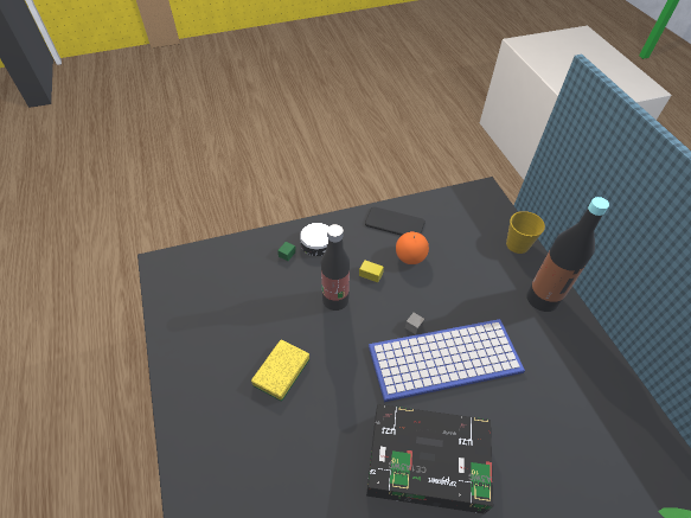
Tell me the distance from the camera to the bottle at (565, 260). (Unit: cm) 96.3 centimeters
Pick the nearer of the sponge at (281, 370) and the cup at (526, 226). the sponge
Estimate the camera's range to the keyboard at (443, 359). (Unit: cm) 99.3 centimeters
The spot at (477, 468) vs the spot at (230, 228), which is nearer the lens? the spot at (477, 468)
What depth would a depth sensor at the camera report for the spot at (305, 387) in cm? 96.9 centimeters
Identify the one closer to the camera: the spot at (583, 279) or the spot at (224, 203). the spot at (583, 279)
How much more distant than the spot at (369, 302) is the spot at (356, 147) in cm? 165.6 centimeters
